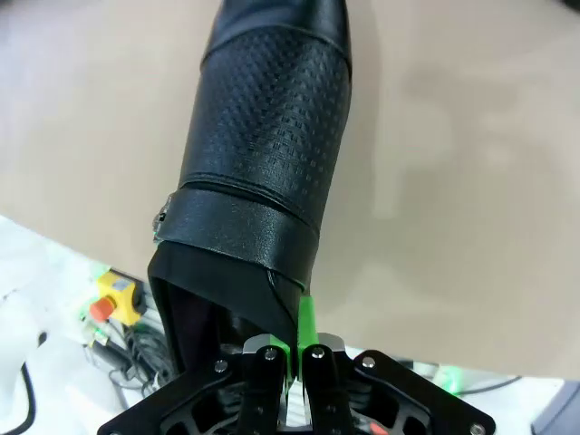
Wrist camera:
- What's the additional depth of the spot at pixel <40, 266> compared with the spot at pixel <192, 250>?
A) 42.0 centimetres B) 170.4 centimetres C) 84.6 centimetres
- A)
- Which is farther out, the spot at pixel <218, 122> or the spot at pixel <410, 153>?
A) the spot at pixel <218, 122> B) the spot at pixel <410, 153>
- B)
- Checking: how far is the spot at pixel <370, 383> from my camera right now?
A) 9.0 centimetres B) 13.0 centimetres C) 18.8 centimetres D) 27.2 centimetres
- A)
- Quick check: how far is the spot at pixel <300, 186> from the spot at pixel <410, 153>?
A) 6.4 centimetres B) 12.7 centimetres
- B)
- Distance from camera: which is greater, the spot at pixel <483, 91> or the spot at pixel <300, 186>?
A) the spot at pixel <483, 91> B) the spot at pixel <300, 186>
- A)
